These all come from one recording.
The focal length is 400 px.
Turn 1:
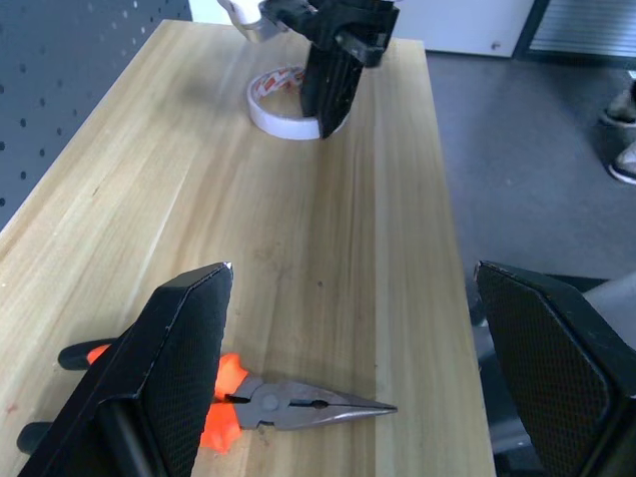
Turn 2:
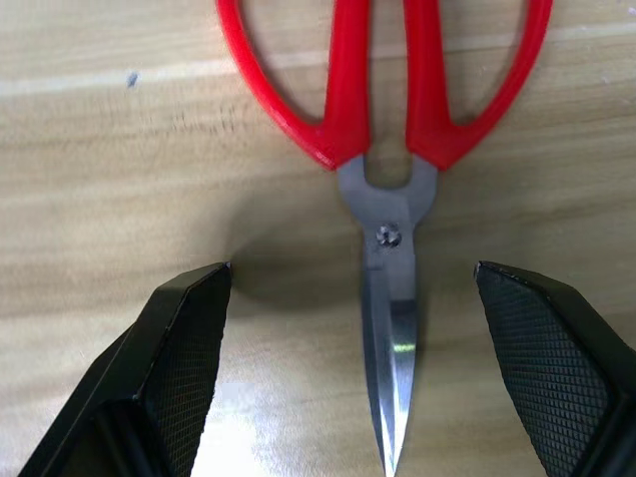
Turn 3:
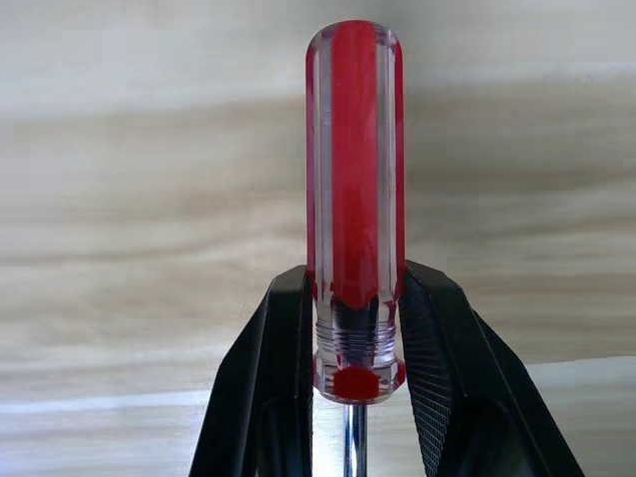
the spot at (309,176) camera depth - 0.093 meters.
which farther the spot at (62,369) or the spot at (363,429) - The spot at (62,369).
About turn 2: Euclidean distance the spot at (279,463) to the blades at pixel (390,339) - 0.045 meters.
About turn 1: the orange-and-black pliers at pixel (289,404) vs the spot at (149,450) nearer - The spot at (149,450).
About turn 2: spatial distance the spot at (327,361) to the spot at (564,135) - 0.090 meters.
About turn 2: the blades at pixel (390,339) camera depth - 0.099 meters.
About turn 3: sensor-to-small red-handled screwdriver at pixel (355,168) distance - 0.084 meters.
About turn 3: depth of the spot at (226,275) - 0.166 meters.
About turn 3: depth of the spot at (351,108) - 0.083 meters.
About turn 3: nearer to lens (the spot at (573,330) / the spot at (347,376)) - The spot at (347,376).
